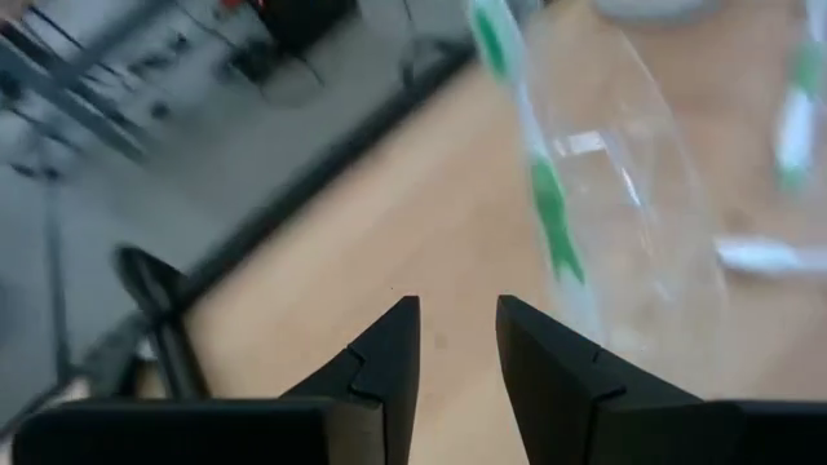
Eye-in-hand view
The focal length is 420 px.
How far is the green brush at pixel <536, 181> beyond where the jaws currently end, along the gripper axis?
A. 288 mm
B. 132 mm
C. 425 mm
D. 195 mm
D
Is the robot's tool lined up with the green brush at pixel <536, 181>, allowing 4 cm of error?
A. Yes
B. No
B
